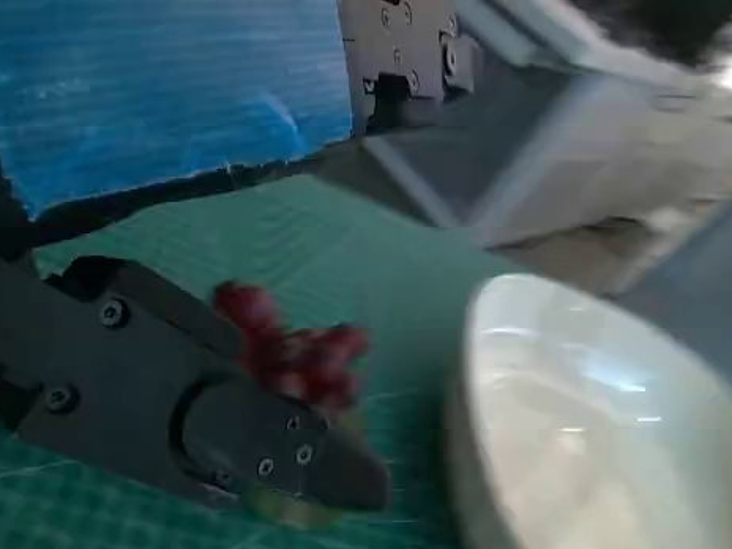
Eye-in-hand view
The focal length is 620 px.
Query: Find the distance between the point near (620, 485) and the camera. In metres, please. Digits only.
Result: 0.387
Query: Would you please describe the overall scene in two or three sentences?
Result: A dark robotic gripper reaches over a green gridded mat, close to a blurry cluster of red, rounded shapes. A glossy, pale dish sits on the right, and a bright blue surface fills the upper left. The background is out of focus, with grey and white shapes.
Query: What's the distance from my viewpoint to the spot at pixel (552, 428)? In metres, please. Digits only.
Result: 0.392
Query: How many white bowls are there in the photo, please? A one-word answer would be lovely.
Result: One
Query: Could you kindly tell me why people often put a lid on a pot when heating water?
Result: A lid traps heat and steam, so the water boils sooner and less energy is used.
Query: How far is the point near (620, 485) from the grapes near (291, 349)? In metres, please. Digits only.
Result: 0.254
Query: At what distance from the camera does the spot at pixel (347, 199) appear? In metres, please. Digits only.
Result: 0.479
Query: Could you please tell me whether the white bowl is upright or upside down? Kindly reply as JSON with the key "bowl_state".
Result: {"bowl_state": "upright"}
